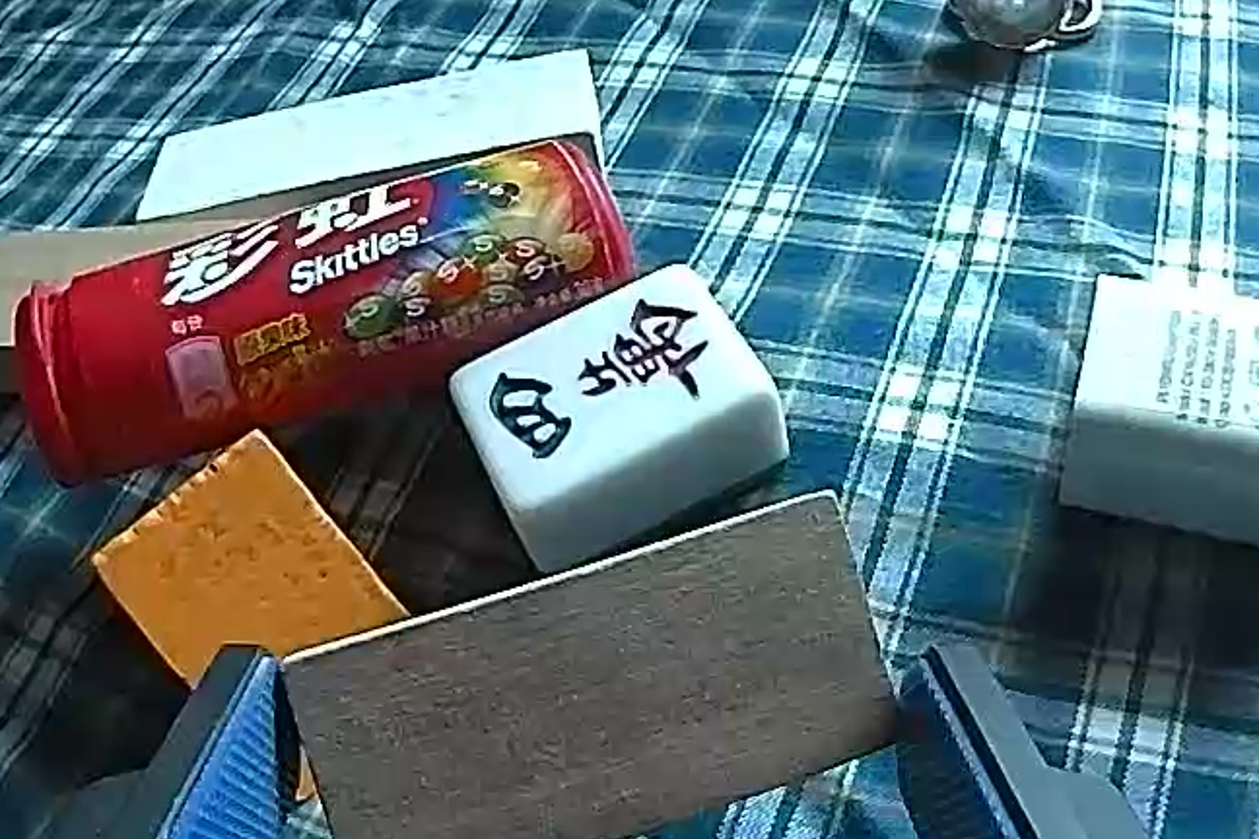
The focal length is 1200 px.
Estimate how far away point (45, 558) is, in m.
0.18
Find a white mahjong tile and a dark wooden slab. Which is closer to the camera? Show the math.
White mahjong tile: at (616, 416), depth ~ 15.7 cm
Dark wooden slab: at (593, 692), depth ~ 11.3 cm
Depths: 11.3 < 15.7
Answer: dark wooden slab
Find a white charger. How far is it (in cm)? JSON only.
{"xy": [1224, 416], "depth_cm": 13.4}
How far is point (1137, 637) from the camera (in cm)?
14.0
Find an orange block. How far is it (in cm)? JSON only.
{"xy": [243, 562], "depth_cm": 15.1}
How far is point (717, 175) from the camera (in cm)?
21.8
